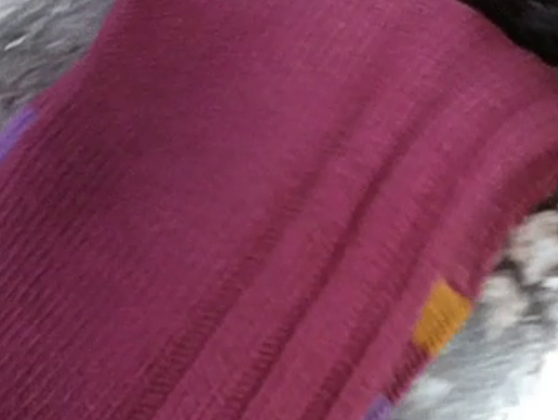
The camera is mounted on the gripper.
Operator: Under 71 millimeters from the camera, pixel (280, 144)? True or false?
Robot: False
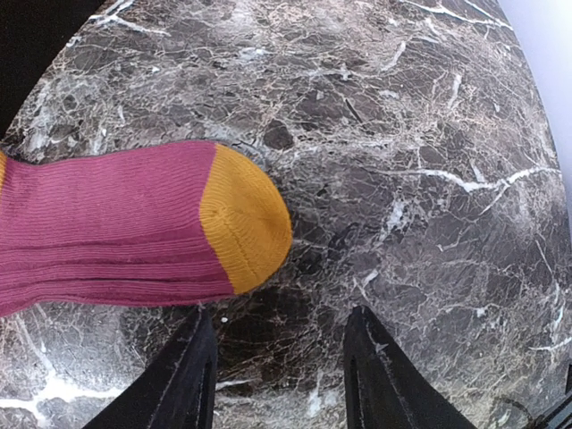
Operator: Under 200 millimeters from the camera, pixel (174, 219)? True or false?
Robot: True
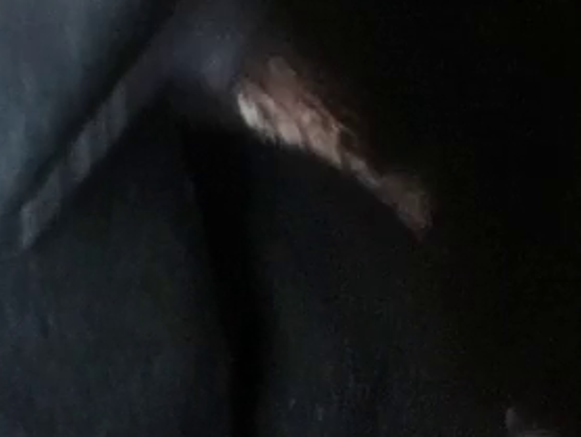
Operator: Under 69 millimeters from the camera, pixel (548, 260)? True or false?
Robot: False
